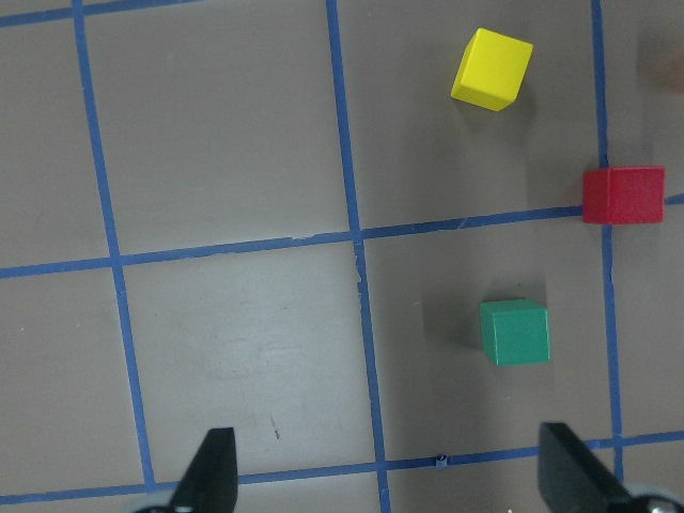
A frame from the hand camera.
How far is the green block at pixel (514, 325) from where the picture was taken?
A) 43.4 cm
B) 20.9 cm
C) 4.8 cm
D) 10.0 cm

A)

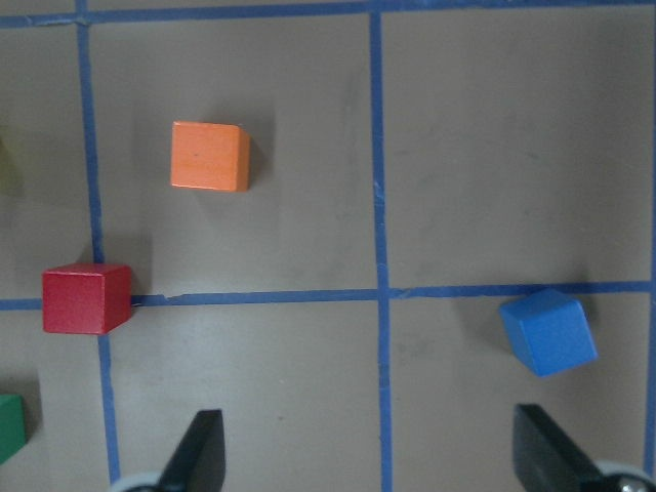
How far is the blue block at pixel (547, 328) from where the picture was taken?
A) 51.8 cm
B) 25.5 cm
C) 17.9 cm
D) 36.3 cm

D)

